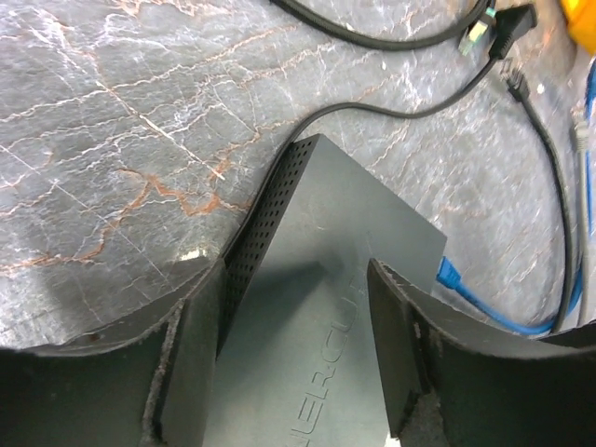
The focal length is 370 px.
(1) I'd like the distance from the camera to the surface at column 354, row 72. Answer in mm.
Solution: 203 millimetres
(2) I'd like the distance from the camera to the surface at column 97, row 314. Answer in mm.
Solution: 131 millimetres
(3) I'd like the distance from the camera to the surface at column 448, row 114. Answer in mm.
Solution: 248 millimetres
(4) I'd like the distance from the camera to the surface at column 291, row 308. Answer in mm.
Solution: 146 millimetres
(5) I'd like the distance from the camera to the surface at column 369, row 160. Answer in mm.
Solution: 207 millimetres
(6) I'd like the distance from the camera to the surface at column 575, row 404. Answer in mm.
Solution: 44 millimetres
